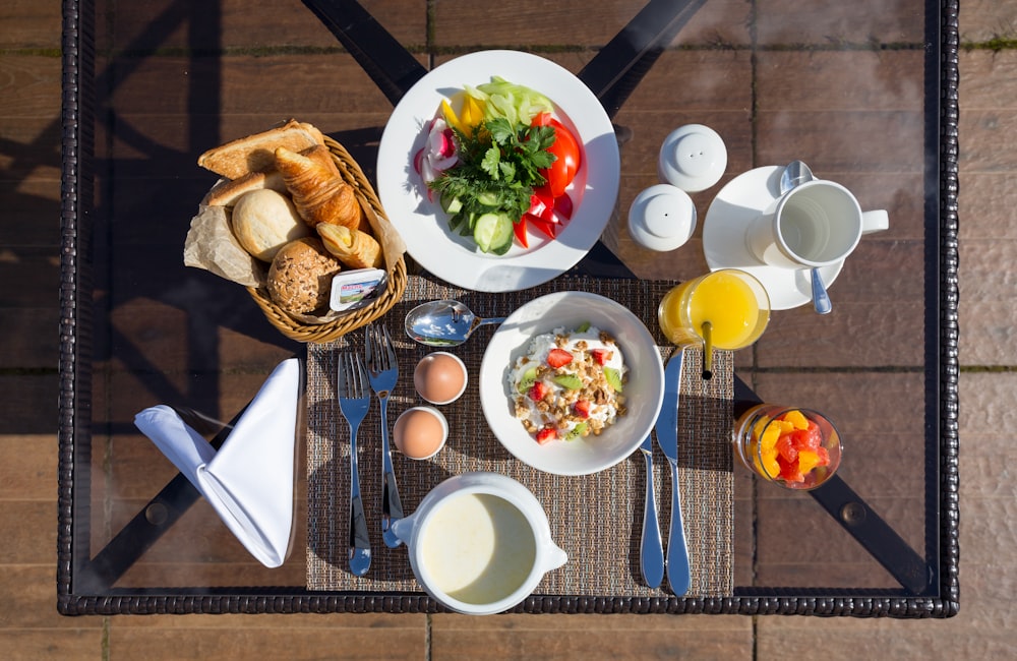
Which object, the wicker bread basket seen at (357,314) or point (889,108), has more distance to the camera?
point (889,108)
Work out how far the white salad plate seen at (434,220) is from the camera's viewpoint. Answer in millimeters. No need to be exact. Digits only.
744
Could you estimate how far the silver butter knife seen at (672,457) is from the camera (millimeters)? No need to be exact. Digits only.
755
I want to know how far the woven placemat seen at (472,446) is from the camera. Answer in millimeters. No need to be exact. Digits only.
759
